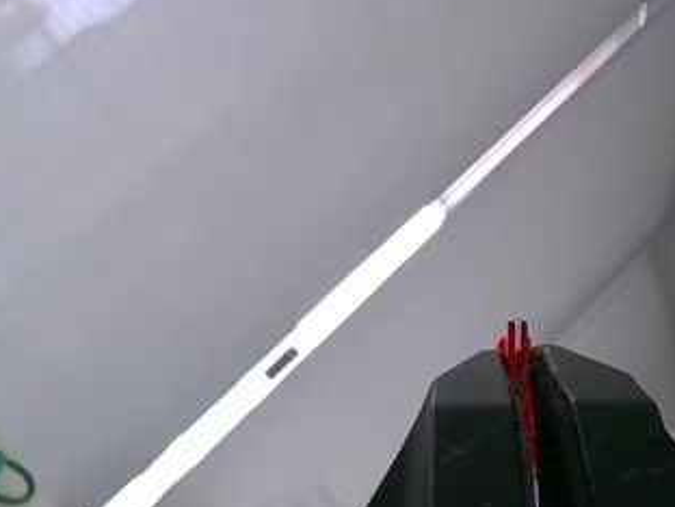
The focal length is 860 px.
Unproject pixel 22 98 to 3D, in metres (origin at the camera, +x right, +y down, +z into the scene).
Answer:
(-0.293, -0.145, 0.852)

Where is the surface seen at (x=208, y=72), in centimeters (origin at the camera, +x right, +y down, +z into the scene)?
(-13.8, -19.8, 97.2)

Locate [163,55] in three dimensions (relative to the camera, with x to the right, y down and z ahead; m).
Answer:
(-0.177, -0.205, 0.925)

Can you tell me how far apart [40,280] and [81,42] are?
0.271 meters

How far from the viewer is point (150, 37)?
903 mm

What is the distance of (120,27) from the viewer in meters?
0.875

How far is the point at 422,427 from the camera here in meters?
0.075

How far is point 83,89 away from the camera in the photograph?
34.93 inches

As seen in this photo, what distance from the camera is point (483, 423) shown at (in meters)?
0.073

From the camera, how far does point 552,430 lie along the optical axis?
7.6cm

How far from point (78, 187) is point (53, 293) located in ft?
0.434

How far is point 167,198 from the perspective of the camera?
1.032 m

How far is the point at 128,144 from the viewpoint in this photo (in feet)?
3.134

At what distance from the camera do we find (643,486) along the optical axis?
0.063 meters
